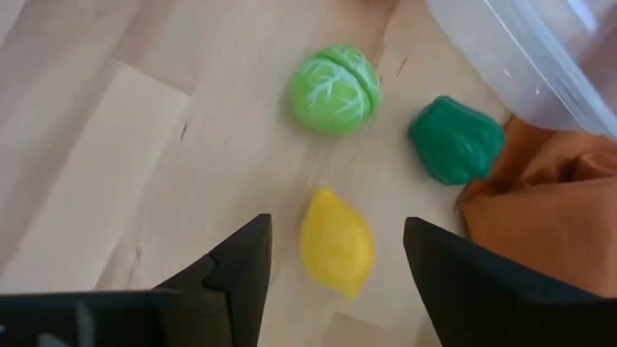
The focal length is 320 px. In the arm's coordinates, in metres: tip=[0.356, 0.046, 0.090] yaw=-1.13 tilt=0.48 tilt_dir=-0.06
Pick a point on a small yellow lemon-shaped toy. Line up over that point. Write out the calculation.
Small yellow lemon-shaped toy: at (336, 242)
Where the gripper would land: (288, 214)
Gap right in the image ≈ 0.019 m
Gap up in the image ≈ -0.013 m
Image right, in the arm's axes = (cos(yaw), sin(yaw)) = (cos(-1.13), sin(-1.13)) = (0.427, -0.904)
Image up, in the arm's axes = (-sin(yaw), cos(yaw)) = (0.904, 0.427)
Move = gap right × image right + gap up × image up = 0.019 × (0.427, -0.904) + (-0.013) × (0.904, 0.427) = (-0.004, -0.023) m
Goal = tip + move = (0.356, 0.046) + (-0.004, -0.023) = (0.352, 0.023) m
Distance to move = √((-0.004)² + (-0.023)²) = 0.023 m
Lined up before moving (within 0.02 m)? 0.023 ≥ 0.02, so no
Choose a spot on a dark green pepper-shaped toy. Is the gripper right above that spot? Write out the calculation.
Dark green pepper-shaped toy: at (455, 140)
Where the gripper would land: (288, 214)
Gap right in the image ≈ 0.094 m
Gap up in the image ≈ 0.044 m
Image right, in the arm's axes = (cos(yaw), sin(yaw)) = (cos(-1.13), sin(-1.13)) = (0.427, -0.904)
Image up, in the arm's axes = (-sin(yaw), cos(yaw)) = (0.904, 0.427)
Move = gap right × image right + gap up × image up = 0.094 × (0.427, -0.904) + 0.044 × (0.904, 0.427) = (0.080, -0.066) m
Goal = tip + move = (0.356, 0.046) + (0.080, -0.066) = (0.436, -0.020) m
Distance to move = √(0.080² + (-0.066)²) = 0.104 m
Lined up (within 0.02 m)? 0.104 ≥ 0.02, so no
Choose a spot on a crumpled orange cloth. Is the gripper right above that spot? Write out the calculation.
Crumpled orange cloth: at (540, 226)
Where the gripper would land: (288, 214)
Gap right in the image ≈ 0.148 m
Gap up in the image ≈ -0.008 m
Image right, in the arm's axes = (cos(yaw), sin(yaw)) = (cos(-1.13), sin(-1.13)) = (0.427, -0.904)
Image up, in the arm's axes = (-sin(yaw), cos(yaw)) = (0.904, 0.427)
Move = gap right × image right + gap up × image up = 0.148 × (0.427, -0.904) + (-0.008) × (0.904, 0.427) = (0.056, -0.137) m
Goal = tip + move = (0.356, 0.046) + (0.056, -0.137) = (0.412, -0.091) m
Distance to move = √(0.056² + (-0.137)²) = 0.148 m
Lined up (within 0.02 m)? 0.148 ≥ 0.02, so no
